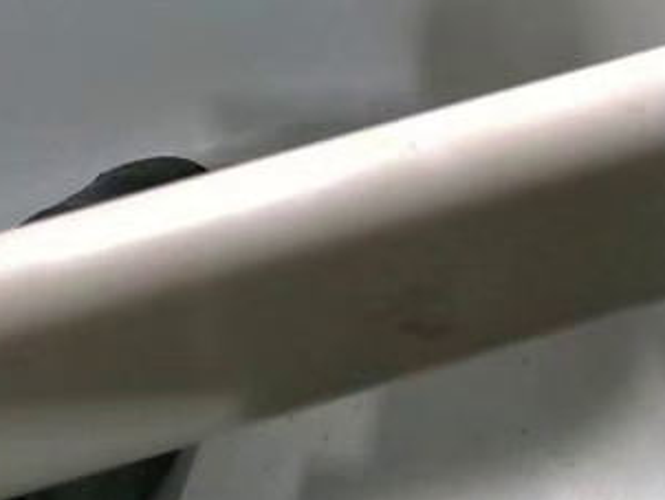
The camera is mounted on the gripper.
I'd like the distance from the camera to the spot at pixel <648, 91>. Report lengths in centimeters. A rough figure will do. Reply in plain English. -> Depth: 5 centimeters.
how far away is the cream shelf rail @ <390, 267> from the camera in this shot
Report lengths in centimeters. A rough figure will do. Reply in plain English. -> I'd estimate 5 centimeters.
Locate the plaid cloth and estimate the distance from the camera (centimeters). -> I can't spot any plaid cloth.
